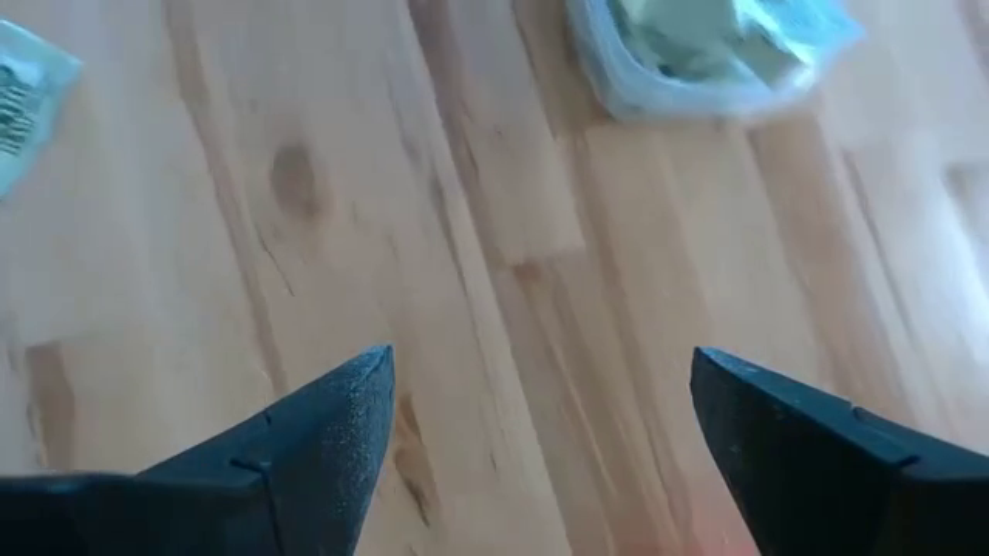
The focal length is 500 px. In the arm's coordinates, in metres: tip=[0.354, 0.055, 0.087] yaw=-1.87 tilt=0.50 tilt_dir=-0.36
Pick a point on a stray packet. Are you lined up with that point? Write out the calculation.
Stray packet: at (39, 70)
Where the gripper would land: (515, 359)
Offset right in the picture ≈ -0.193 m
Offset up in the picture ≈ 0.113 m
Picture right, in the arm's axes = (cos(yaw), sin(yaw)) = (cos(-1.87), sin(-1.87)) = (-0.295, -0.956)
Picture up, in the arm's axes = (-sin(yaw), cos(yaw)) = (0.956, -0.295)
Move = offset right × picture right + offset up × picture up = -0.193 × (-0.295, -0.956) + 0.113 × (0.956, -0.295) = (0.165, 0.151) m
New position = tip + move = (0.354, 0.055) + (0.165, 0.151) = (0.519, 0.206) m
Length of the move = √(0.165² + 0.151²) = 0.224 m
Lined up (within 0.02 m)? 0.224 ≥ 0.02, so no
